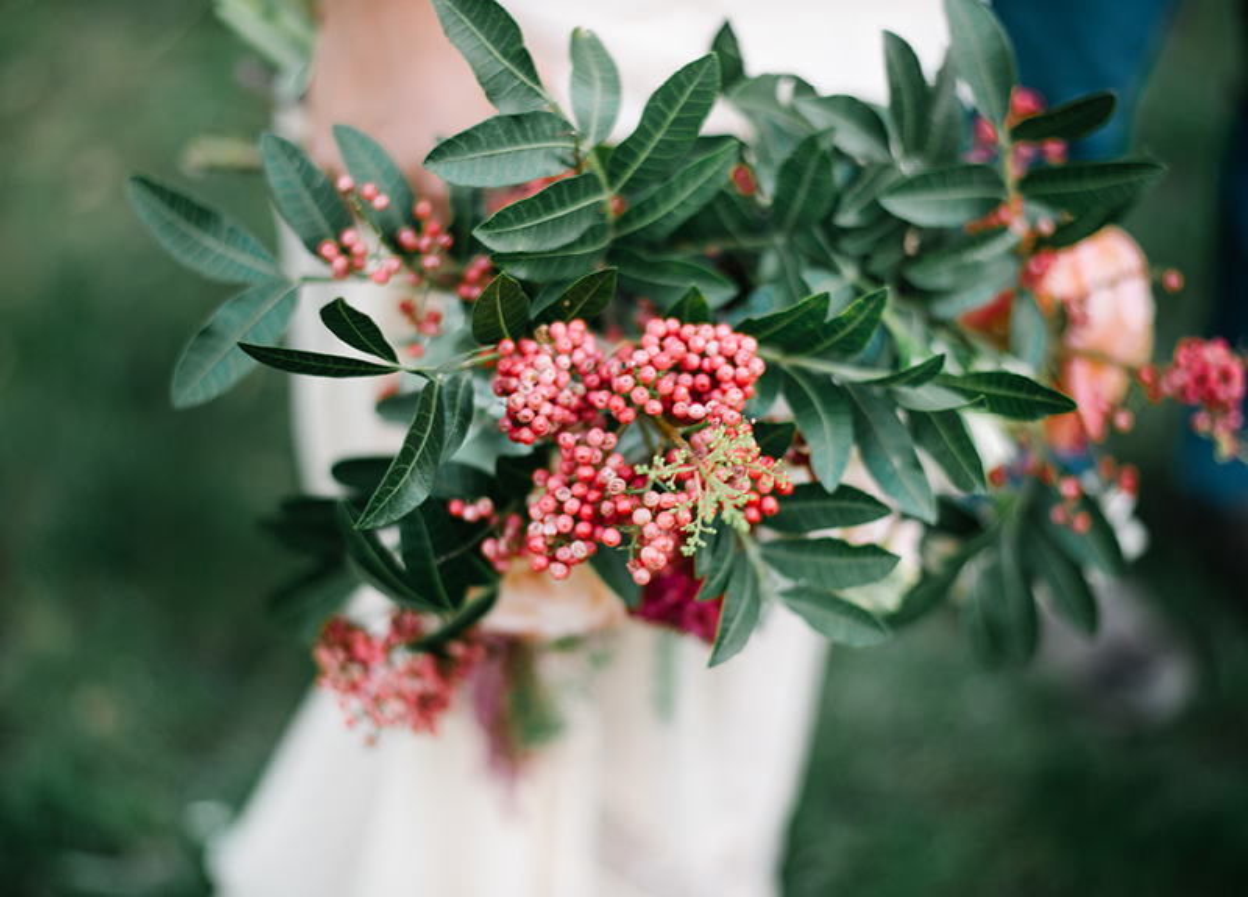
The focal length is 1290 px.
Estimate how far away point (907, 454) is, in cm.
42.4
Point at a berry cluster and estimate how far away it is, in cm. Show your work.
Location: (392, 673)
Edge pixels: (317, 665), (464, 679)
Apparent size = sqrt((464 - 317)^2 + (679 - 665)^2) = 148 px
Physical size ≈ 5.5 cm
Depth = focal length * physical size / apparent size = 1290 * 5.5 / 148 = 47.9 cm
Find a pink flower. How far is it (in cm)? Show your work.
Location: (679, 602)
Edge pixels: (649, 582), (716, 627)
Apparent size = sqrt((716 - 649)^2 + (627 - 582)^2) = 81 px
Physical size ≈ 2.9 cm
Depth = focal length * physical size / apparent size = 1290 * 2.9 / 81 = 46.2 cm
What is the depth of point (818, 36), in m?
0.557
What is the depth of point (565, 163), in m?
0.400
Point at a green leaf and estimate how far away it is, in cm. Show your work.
Location: (315, 362)
Edge pixels: (239, 347), (397, 370)
Apparent size = sqrt((397 - 239)^2 + (370 - 347)^2) = 160 px
Physical size ≈ 4.7 cm
Depth = focal length * physical size / apparent size = 1290 * 4.7 / 160 = 37.9 cm
